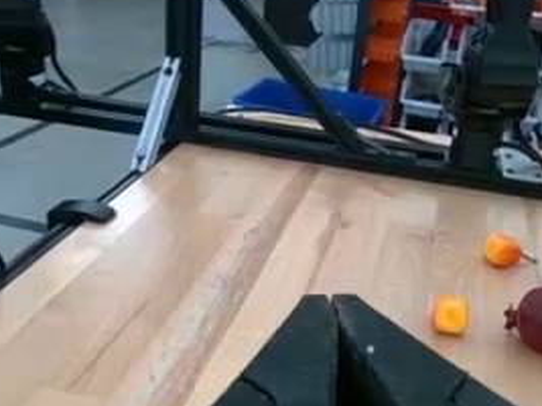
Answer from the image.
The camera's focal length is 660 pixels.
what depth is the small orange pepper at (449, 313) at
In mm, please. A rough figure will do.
approx. 498 mm

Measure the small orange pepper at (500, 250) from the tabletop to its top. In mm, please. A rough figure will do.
approx. 22 mm

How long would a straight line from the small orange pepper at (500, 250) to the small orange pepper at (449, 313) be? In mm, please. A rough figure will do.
approx. 132 mm

